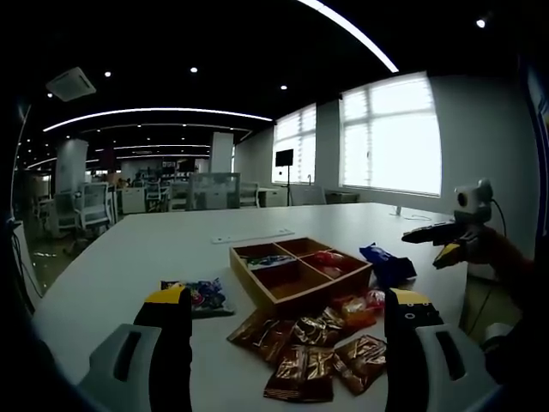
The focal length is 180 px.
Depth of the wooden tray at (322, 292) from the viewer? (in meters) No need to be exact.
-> 0.2 meters
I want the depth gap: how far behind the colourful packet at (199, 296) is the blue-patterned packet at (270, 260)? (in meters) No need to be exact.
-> 0.1 meters
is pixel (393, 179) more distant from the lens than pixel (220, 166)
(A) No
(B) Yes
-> A
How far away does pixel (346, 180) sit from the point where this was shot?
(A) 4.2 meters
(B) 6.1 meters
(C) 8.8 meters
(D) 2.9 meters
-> D
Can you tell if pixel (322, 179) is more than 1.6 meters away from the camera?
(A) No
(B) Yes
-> B
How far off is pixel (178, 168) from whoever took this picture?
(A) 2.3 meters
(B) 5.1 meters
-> B
